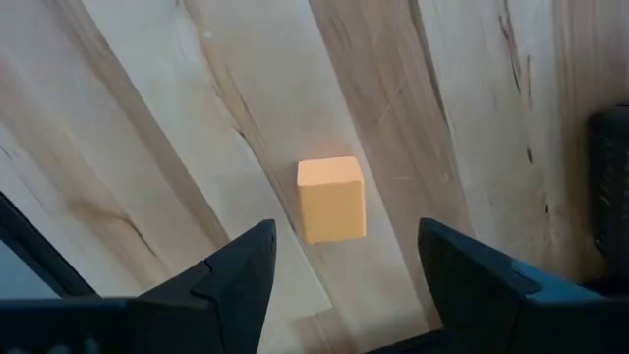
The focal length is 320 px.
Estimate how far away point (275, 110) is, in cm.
15.6
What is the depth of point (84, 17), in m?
0.137
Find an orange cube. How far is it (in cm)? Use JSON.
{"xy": [330, 199], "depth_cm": 14.0}
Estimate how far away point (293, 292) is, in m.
0.205
